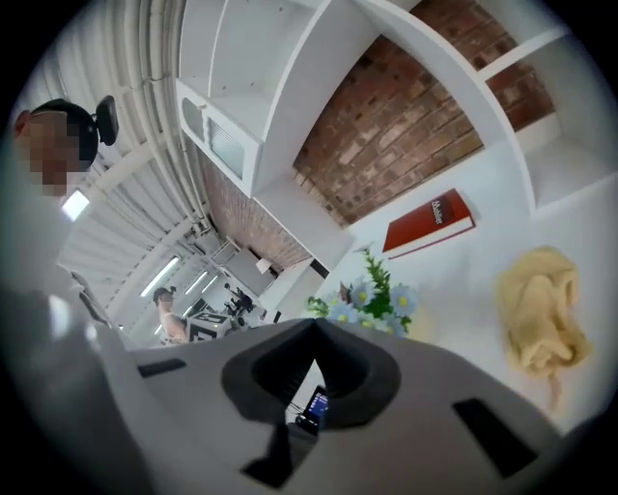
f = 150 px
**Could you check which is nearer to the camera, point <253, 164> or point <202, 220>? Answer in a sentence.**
Between point <253, 164> and point <202, 220>, the one more in the foreground is point <253, 164>.

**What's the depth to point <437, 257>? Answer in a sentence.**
Point <437, 257> is at a depth of 0.275m.

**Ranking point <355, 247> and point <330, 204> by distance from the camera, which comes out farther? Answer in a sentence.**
Given point <355, 247> and point <330, 204>, the farther one from the lens is point <330, 204>.

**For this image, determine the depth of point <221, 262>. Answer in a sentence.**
The distance between the lens and point <221, 262> is 2.782m.

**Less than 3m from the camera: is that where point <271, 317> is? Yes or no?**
Yes.

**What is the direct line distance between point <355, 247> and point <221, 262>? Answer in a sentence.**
A string stretched from point <355, 247> to point <221, 262> would measure 3.028m.

